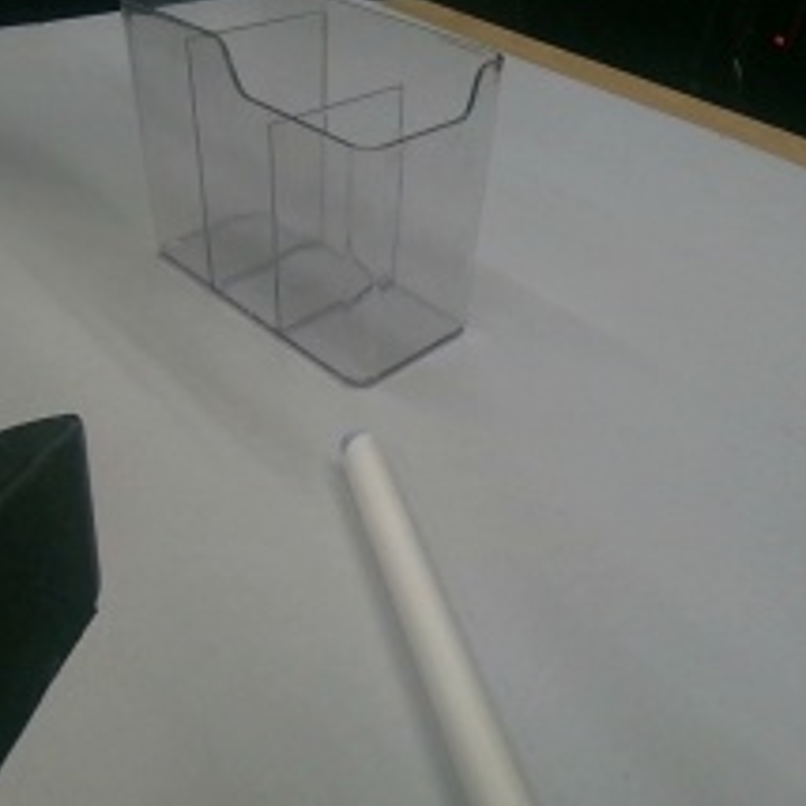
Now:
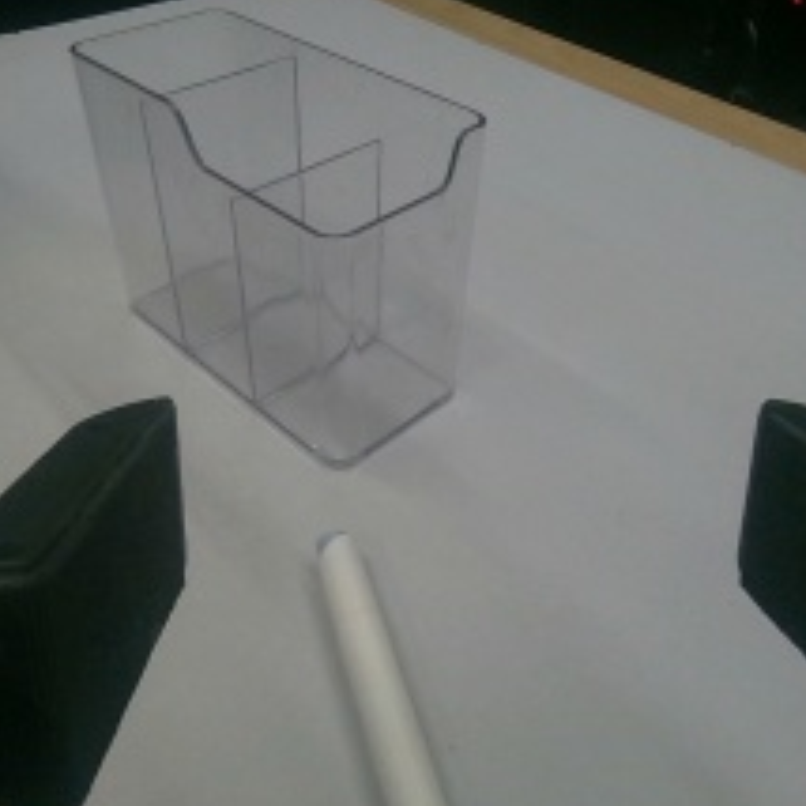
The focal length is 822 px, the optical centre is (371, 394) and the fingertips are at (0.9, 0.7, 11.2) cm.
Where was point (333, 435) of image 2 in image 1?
[353, 358]
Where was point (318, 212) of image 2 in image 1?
[349, 133]
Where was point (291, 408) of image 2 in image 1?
[313, 337]
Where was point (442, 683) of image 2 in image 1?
[461, 564]
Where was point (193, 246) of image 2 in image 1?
[228, 190]
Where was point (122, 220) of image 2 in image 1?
[159, 164]
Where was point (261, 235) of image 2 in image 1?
[297, 159]
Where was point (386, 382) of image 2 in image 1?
[401, 317]
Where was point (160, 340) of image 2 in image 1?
[188, 281]
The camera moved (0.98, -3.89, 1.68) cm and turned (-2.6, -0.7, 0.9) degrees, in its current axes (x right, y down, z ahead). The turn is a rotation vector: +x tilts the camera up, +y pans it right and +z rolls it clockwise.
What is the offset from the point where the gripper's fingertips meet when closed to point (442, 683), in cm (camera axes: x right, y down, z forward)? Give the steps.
Same point in image 1: (461, 564)
Lens distortion: small
Without the rotation = (461, 564) rotated by (2.6, 0.7, -0.9) degrees = (473, 524)
Shift in y = 524 - 683 = -159 px
Pixels from centre = 524 - 394 = 130 px
Depth = (focal length * move down - pixels from centre * move ahead) / shift = (822 * (-3.89) - 130 * 1.68) / (-159) = (-3197.58 - 218.4) / (-159) = -3415.98 / (-159) = 21.5 cm
Right of the camera = (x - centre x) * depth / focal length = (442 - 371) * 21.5 / 822 = 1.9 cm
Down from the camera = (y - centre y) * depth / focal length = (683 - 394) * 21.5 / 822 = 7.6 cm
From the fingertips = (right, down, depth) - fingertips = (1.9, 7.6, 21.5) - (0.9, 0.7, 11.2) = (1.0, 6.9, 10.3) cm
Between the fingers? no
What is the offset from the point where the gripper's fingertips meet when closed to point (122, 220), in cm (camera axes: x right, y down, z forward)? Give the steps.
Same point in image 1: (159, 164)
Lens distortion: small
Without the rotation = (159, 164) rotated by (2.6, 0.7, -0.9) degrees = (163, 127)
Shift in y = 127 - 220 = -93 px
Pixels from centre = 127 - 394 = -267 px
Depth = (focal length * move down - pixels from centre * move ahead) / shift = (822 * (-3.89) - (-267) * 1.68) / (-93) = (-3197.58 - (-448.56)) / (-93) = -2749.02 / (-93) = 29.6 cm
Right of the camera = (x - centre x) * depth / focal length = (122 - 371) * 29.6 / 822 = -9.0 cm
Down from the camera = (y - centre y) * depth / focal length = (220 - 394) * 29.6 / 822 = -6.3 cm
From the fingertips = (right, down, depth) - fingertips = (-9.0, -6.3, 29.6) - (0.9, 0.7, 11.2) = (-9.9, -7.0, 18.4) cm
Between the fingers? no
